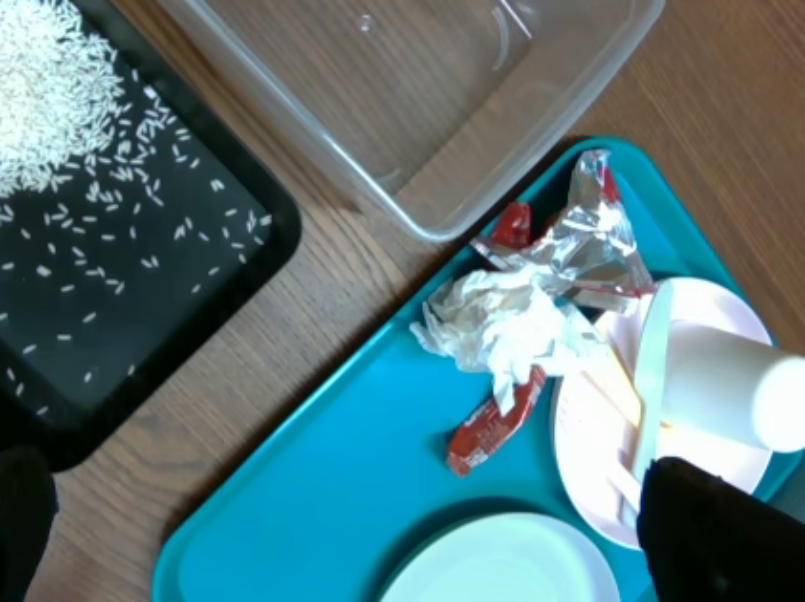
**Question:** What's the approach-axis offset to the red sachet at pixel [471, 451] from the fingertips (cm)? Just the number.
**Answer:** 21.9

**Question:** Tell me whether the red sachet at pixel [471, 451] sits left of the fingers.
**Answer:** no

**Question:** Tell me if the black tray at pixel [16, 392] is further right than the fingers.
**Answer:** no

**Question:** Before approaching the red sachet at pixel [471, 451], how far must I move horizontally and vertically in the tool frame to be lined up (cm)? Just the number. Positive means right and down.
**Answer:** [7.6, 20.1]

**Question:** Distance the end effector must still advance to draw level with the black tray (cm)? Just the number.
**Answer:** 19.0

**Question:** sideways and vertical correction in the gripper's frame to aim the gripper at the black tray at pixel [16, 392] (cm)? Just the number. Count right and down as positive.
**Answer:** [-17.4, 13.4]

